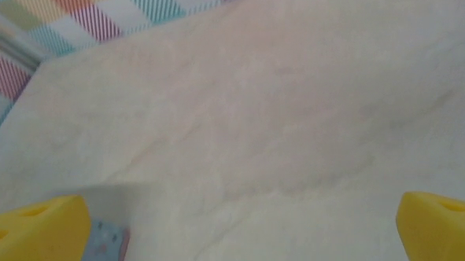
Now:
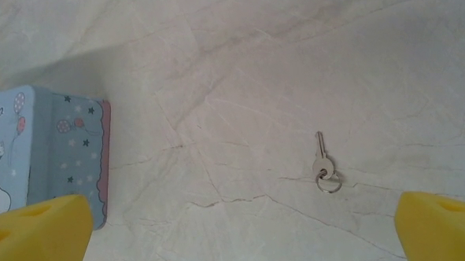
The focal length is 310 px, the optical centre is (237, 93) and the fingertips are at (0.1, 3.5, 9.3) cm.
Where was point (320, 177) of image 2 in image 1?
out of view
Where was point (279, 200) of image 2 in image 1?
out of view
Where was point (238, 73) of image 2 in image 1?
[254, 218]
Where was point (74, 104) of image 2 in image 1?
[103, 231]
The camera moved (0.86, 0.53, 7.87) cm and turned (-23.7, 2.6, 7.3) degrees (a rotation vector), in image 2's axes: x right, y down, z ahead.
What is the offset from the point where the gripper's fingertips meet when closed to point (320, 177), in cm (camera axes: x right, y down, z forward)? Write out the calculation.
In image 1: out of view, so can't triangulate
Estimated depth ≈ 19.8 cm
Right of the camera = (x − centre x) × depth ÷ focal length = (320 − 237) × 19.8 ÷ 310 = 5.3 cm
Down from the camera = (y − centre y) × depth ÷ focal length = (177 − 93) × 19.8 ÷ 310 = 5.4 cm
Offset = (right, down, depth) − fingertips = (5.3, 5.4, 19.8) − (0.1, 3.5, 9.3) = (5.2, 1.9, 10.5) cm
Between the fingers? no
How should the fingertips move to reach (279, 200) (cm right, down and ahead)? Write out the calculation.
In image 1: out of view, so can't triangulate
Estimated depth ≈ 21.1 cm
Right of the camera = (x − centre x) × depth ÷ focal length = (279 − 237) × 21.1 ÷ 310 = 2.9 cm
Down from the camera = (y − centre y) × depth ÷ focal length = (200 − 93) × 21.1 ÷ 310 = 7.3 cm
Offset = (right, down, depth) − fingertips = (2.9, 7.3, 21.1) − (0.1, 3.5, 9.3) = (2.8, 3.8, 11.8) cm
Between the fingers? no
